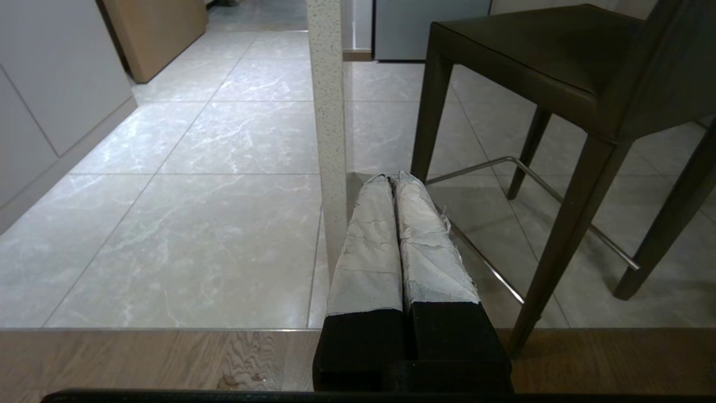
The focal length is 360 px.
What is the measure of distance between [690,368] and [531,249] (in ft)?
1.327

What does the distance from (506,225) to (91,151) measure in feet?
5.085

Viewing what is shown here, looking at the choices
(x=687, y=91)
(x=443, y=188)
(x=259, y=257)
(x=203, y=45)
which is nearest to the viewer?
(x=687, y=91)

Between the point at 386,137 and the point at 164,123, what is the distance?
97.9cm

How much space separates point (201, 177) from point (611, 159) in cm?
120.8

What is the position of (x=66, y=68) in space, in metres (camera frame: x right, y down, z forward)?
(-1.055, -0.498, 1.304)

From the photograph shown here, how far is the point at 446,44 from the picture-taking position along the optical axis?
0.679m

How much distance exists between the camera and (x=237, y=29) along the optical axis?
9.014 feet

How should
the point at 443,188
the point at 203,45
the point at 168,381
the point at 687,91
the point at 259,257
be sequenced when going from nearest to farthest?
the point at 687,91, the point at 168,381, the point at 259,257, the point at 443,188, the point at 203,45

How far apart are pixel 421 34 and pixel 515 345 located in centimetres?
186.4

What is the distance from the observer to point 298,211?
1.155m

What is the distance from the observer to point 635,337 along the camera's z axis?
32.39 inches

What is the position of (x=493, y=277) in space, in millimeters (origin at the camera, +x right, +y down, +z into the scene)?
(353, 186, 949)

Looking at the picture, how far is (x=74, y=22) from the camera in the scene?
134.2cm

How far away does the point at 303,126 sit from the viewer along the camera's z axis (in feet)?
5.199

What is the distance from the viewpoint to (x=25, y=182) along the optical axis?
1140 mm

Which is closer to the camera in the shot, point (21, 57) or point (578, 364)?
point (578, 364)

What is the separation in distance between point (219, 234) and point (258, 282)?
0.227 metres

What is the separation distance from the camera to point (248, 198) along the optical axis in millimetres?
1202

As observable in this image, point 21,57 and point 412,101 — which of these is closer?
point 21,57

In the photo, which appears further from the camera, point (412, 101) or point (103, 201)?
point (412, 101)

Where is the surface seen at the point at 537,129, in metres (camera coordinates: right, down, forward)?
(0.501, -0.216, 1.012)

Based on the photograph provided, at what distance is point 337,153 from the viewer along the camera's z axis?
1.771ft
